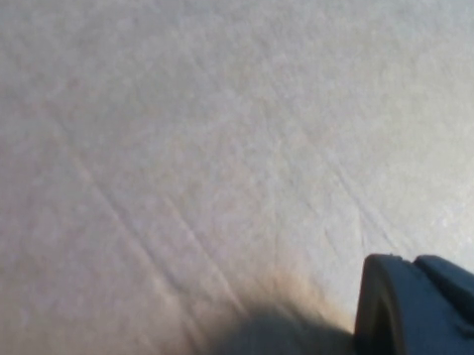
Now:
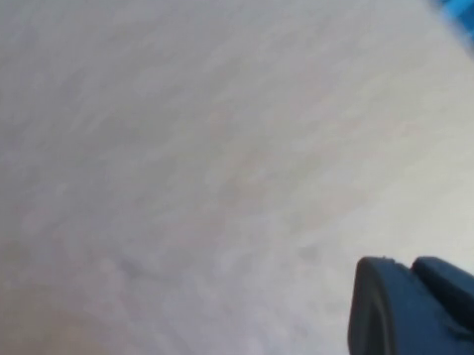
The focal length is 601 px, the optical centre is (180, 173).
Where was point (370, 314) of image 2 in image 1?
on the gripper
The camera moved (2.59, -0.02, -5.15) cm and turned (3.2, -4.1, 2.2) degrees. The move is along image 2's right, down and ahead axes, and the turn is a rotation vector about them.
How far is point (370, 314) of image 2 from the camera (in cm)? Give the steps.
In image 1: it moves with the camera, so can't triangulate
Depth ≈ 10.4 cm
